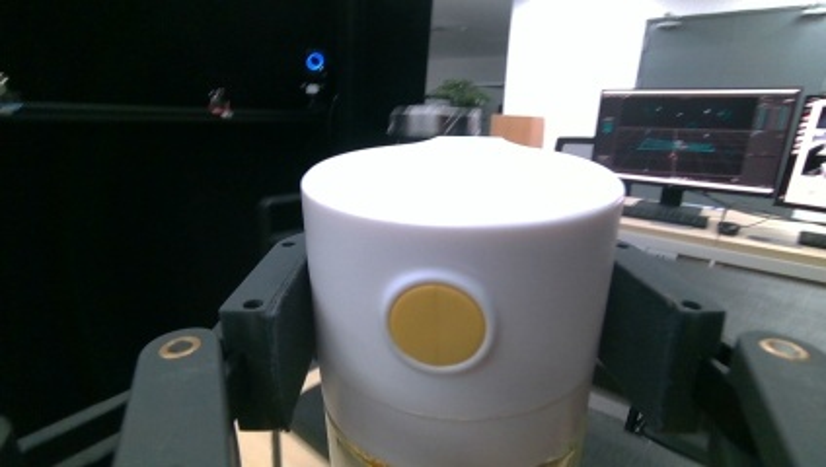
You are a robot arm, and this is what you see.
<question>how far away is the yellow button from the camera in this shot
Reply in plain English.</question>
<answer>I'd say 0.068 m.</answer>
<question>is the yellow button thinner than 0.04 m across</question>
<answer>Yes.</answer>
